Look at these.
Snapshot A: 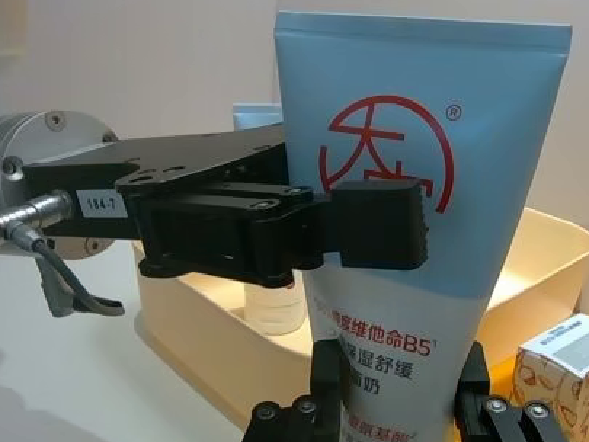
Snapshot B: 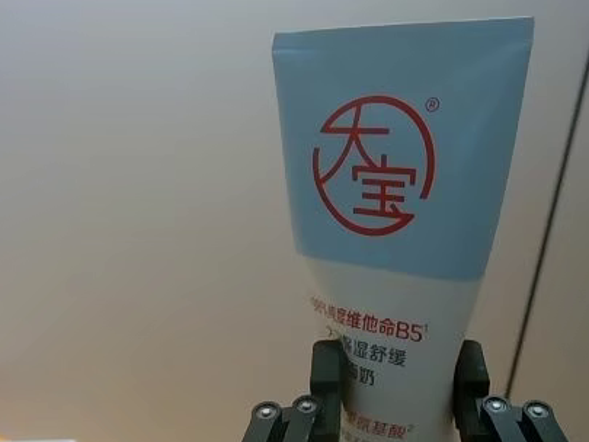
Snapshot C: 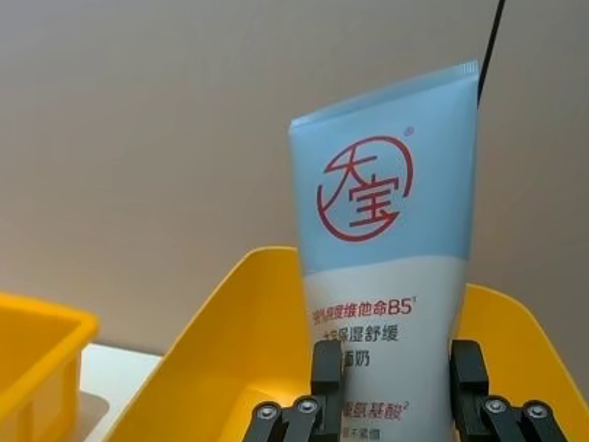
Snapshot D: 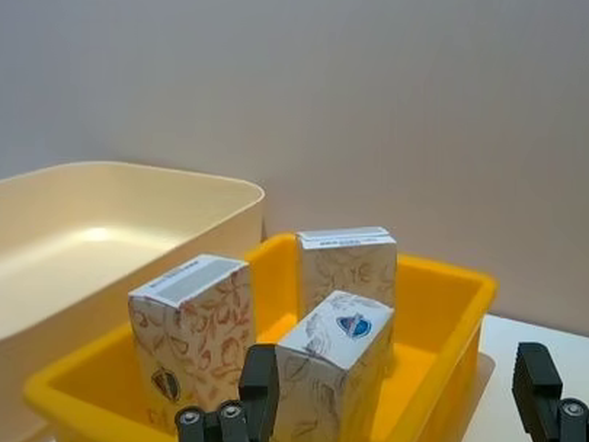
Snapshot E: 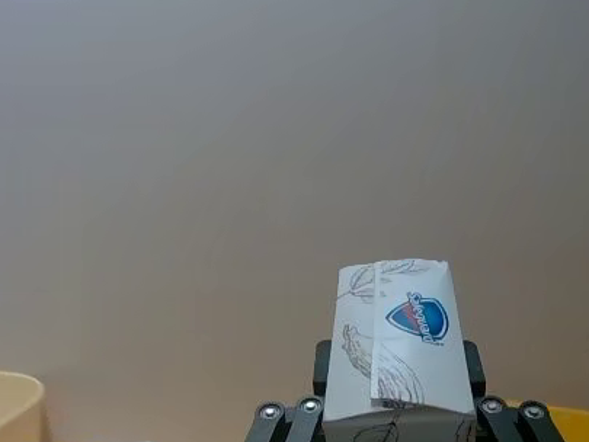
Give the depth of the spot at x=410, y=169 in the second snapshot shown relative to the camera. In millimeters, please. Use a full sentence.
Judging by eye, the spot at x=410, y=169 in the second snapshot shown is 145 mm from the camera.
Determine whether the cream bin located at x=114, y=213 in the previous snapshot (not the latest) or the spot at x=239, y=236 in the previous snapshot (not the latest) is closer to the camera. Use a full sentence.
In the depth comparison of the cream bin located at x=114, y=213 in the previous snapshot (not the latest) and the spot at x=239, y=236 in the previous snapshot (not the latest), the closer one is the spot at x=239, y=236 in the previous snapshot (not the latest).
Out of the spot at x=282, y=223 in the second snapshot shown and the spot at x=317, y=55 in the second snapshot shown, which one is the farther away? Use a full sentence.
Between the spot at x=317, y=55 in the second snapshot shown and the spot at x=282, y=223 in the second snapshot shown, the one that lies farther from the camera is the spot at x=282, y=223 in the second snapshot shown.
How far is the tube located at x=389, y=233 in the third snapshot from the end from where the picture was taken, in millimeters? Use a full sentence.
Seen from the camera, the tube located at x=389, y=233 in the third snapshot from the end lies at a depth of 159 mm.
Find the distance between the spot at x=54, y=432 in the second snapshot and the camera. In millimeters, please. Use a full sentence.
The range from the camera to the spot at x=54, y=432 in the second snapshot is 534 mm.
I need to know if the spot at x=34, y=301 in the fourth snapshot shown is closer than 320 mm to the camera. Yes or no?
no
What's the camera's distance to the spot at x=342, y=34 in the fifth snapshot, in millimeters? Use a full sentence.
The spot at x=342, y=34 in the fifth snapshot has a depth from the camera of 409 mm.
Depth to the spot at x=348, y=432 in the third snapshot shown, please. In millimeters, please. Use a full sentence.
From the lens, the spot at x=348, y=432 in the third snapshot shown is about 161 mm away.
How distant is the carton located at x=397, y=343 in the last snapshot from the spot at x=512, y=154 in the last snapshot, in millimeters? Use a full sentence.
A string stretched from the spot at x=512, y=154 in the last snapshot to the carton located at x=397, y=343 in the last snapshot would measure 281 mm.
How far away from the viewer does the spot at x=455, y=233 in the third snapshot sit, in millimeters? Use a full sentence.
The distance from the camera to the spot at x=455, y=233 in the third snapshot is 160 mm.
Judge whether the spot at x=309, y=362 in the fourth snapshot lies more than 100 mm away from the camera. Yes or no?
yes
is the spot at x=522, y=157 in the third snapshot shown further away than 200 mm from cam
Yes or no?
yes
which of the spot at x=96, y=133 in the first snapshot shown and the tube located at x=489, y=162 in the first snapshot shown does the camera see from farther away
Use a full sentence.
Of the pair the spot at x=96, y=133 in the first snapshot shown and the tube located at x=489, y=162 in the first snapshot shown, the one farther out is the spot at x=96, y=133 in the first snapshot shown.
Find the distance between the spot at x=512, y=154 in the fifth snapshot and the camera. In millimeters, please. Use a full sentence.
Looking through the camera, the spot at x=512, y=154 in the fifth snapshot is about 385 mm away.
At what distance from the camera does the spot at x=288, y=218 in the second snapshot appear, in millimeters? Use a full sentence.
The estimated depth of the spot at x=288, y=218 in the second snapshot from the camera is 481 mm.
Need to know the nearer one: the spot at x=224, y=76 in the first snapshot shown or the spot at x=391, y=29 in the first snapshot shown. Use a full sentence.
Of the spot at x=391, y=29 in the first snapshot shown and the spot at x=224, y=76 in the first snapshot shown, the one nearer the lens is the spot at x=391, y=29 in the first snapshot shown.
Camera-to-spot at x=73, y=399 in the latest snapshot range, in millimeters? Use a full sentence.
The distance between the lens and the spot at x=73, y=399 in the latest snapshot is 524 mm.
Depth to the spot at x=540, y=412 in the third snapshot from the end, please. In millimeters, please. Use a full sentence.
From where the picture was taken, the spot at x=540, y=412 in the third snapshot from the end is about 138 mm away.
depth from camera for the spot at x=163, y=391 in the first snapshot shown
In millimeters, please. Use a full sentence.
Relative to the camera, the spot at x=163, y=391 in the first snapshot shown sits at a depth of 376 mm.
